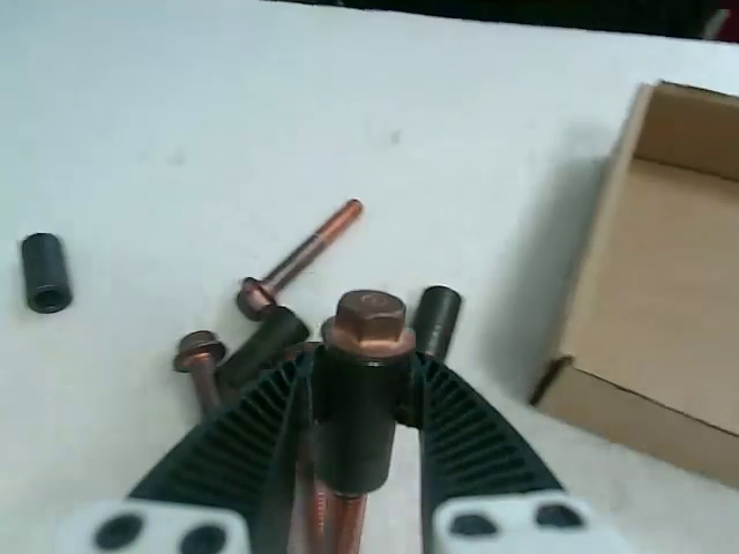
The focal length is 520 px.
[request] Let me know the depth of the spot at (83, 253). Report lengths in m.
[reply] 0.257
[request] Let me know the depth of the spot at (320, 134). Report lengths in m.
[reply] 0.309
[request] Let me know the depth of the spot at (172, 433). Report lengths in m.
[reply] 0.199
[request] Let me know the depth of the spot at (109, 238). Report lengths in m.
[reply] 0.263
